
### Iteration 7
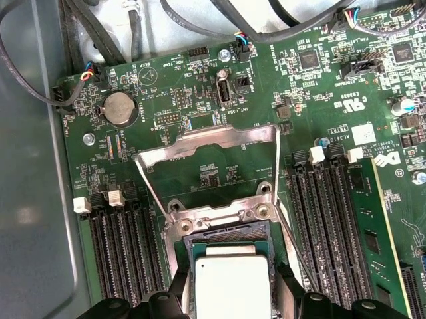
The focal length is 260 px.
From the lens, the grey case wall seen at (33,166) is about 138 millimeters away.
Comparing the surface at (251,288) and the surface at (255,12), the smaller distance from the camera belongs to the surface at (251,288).
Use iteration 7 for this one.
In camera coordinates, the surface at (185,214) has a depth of 149 millimeters.
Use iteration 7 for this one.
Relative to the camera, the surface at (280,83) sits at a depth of 164 millimeters.

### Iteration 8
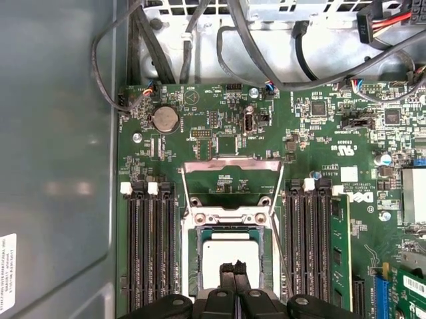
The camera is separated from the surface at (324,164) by 207 millimeters.
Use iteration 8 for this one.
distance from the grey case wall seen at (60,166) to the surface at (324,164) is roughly 183 millimeters

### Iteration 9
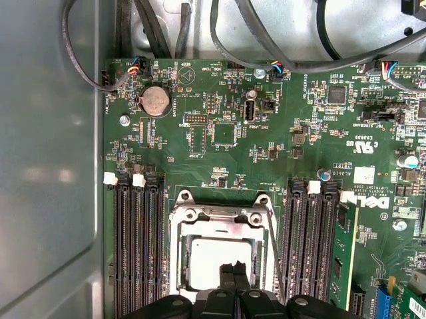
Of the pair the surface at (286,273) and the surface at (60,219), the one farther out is the surface at (286,273).
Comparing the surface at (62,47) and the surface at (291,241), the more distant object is the surface at (291,241).
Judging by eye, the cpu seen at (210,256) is 185 millimeters from the camera.
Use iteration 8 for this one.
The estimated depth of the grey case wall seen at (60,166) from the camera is 141 millimeters.
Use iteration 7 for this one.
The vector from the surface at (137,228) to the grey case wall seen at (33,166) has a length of 66 millimeters.
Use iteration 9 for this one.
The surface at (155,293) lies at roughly 200 millimeters from the camera.
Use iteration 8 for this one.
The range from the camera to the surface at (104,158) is 195 millimeters.
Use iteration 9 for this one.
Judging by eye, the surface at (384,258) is 182 millimeters from the camera.
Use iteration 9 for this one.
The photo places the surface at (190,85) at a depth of 184 millimeters.
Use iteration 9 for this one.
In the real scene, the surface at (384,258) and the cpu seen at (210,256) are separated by 122 millimeters, point to point.
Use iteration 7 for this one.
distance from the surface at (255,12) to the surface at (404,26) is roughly 94 millimeters
